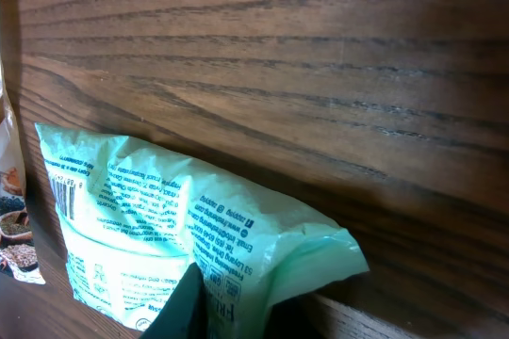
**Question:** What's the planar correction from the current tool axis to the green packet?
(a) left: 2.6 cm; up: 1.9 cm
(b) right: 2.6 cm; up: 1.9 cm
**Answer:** (a)

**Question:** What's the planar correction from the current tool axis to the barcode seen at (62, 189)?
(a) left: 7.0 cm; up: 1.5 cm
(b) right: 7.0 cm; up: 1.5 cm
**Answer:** (a)

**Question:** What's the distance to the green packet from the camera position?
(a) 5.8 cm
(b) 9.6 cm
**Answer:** (b)

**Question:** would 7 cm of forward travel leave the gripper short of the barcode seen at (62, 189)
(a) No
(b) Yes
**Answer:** (a)

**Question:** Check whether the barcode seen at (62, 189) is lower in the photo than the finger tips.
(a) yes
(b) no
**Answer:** (b)

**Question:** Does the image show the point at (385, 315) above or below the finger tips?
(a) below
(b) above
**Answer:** (a)

